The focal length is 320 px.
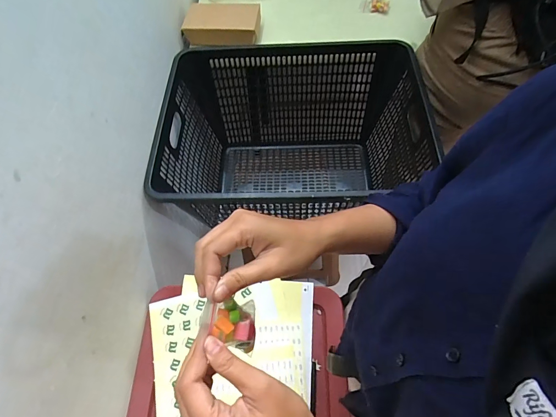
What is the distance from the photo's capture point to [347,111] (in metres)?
0.94

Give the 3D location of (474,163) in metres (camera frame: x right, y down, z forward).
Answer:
(0.158, -0.036, 0.255)

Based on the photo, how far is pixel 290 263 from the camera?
256 millimetres

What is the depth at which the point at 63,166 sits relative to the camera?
15.57 inches

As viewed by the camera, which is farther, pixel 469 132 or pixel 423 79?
pixel 423 79

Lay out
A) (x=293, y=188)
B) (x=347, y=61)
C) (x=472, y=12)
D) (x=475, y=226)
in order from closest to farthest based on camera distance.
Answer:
(x=475, y=226), (x=472, y=12), (x=347, y=61), (x=293, y=188)

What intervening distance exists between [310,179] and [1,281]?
2.564ft

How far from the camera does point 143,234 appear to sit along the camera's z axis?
23.89 inches

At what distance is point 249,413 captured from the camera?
0.21m

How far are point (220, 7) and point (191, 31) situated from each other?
0.374ft

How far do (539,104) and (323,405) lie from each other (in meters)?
0.53

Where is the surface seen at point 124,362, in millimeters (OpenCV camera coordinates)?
(-254, 255, 534)

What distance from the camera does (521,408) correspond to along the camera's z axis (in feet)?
0.50

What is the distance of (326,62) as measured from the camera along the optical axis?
2.623ft

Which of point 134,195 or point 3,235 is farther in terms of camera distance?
point 134,195

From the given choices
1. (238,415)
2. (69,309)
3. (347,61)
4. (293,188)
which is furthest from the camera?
(293,188)

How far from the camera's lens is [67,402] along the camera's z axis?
1.316 feet

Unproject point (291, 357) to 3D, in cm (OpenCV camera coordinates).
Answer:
(2.4, 26.7, 57.6)

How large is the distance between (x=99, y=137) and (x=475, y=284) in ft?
1.63

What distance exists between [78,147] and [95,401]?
1.172 ft

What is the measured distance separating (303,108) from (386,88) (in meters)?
0.23

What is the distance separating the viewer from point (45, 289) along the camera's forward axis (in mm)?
367

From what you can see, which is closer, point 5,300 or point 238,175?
point 5,300
